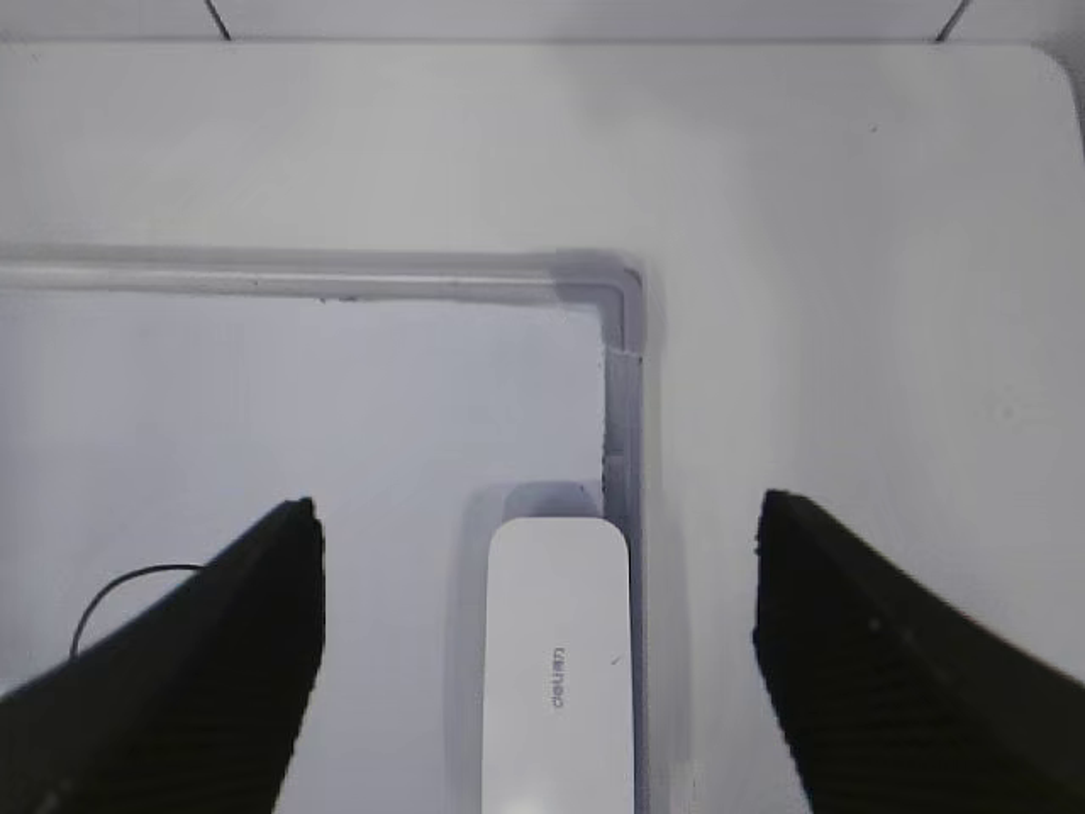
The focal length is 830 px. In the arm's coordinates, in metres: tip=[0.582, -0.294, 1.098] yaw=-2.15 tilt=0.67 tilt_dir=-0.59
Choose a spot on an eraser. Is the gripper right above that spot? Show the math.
Eraser: at (558, 658)
Where the gripper would land: (522, 573)
Offset right in the picture ≈ 0.017 m
Offset up in the picture ≈ -0.038 m
Picture right, in the arm's axes = (cos(yaw), sin(yaw)) = (cos(-2.15), sin(-2.15)) = (-0.547, -0.837)
Picture up, in the arm's axes = (-sin(yaw), cos(yaw)) = (0.837, -0.547)
Move = offset right × picture right + offset up × picture up = 0.017 × (-0.547, -0.837) + (-0.038) × (0.837, -0.547) = (-0.041, 0.007) m
Target = tip + move = (0.582, -0.294) + (-0.041, 0.007) = (0.541, -0.287) m
Length of the move = √((-0.041)² + 0.007²) = 0.042 m
Lined up (within 0.02 m)? 0.042 ≥ 0.02, so no
